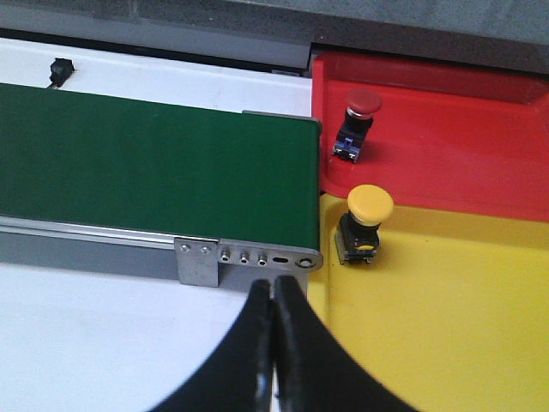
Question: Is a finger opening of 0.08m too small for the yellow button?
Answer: no

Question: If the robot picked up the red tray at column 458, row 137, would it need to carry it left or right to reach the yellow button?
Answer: left

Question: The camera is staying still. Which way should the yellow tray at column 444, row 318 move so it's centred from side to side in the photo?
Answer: left

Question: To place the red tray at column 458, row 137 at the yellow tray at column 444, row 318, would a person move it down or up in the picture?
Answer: down

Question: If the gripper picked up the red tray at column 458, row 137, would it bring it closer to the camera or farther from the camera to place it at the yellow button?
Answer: closer

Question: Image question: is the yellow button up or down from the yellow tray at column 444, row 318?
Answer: up

